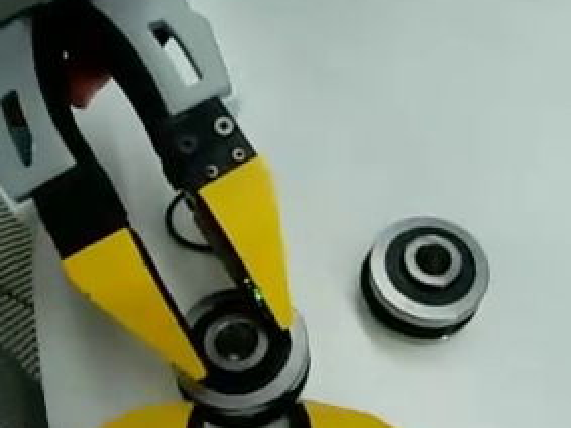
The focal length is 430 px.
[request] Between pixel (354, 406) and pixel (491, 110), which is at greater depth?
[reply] pixel (491, 110)
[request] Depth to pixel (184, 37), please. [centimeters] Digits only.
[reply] 12.2
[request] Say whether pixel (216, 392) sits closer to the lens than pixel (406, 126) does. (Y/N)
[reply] Y.
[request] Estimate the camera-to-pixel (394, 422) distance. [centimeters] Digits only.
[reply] 12.1
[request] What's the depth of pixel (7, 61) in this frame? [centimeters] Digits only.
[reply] 10.5
